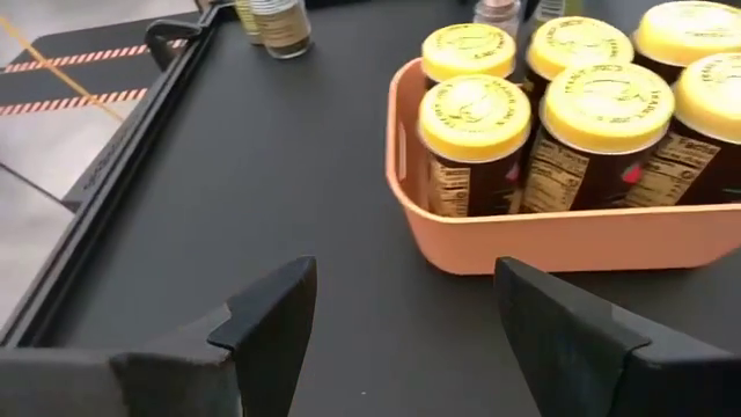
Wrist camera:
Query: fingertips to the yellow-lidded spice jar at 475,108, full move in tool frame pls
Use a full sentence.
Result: Seen from the gripper's frame, the fingertips reach the yellow-lidded spice jar at 475,108 by moving 36mm right, 42mm up and 80mm forward.
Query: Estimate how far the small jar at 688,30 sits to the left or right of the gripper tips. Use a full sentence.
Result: Taken left-right from the claw, the small jar at 688,30 is located 142mm right.
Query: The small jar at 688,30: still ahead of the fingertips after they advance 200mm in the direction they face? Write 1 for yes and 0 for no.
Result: 0
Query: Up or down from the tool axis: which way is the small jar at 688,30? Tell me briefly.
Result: It's up in the gripper's frame.
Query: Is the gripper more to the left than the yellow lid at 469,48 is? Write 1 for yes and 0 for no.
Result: 1
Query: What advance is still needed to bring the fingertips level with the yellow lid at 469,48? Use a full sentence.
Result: Looking down the gripper's axis, the fingertips are behind the yellow lid at 469,48 by 122mm.
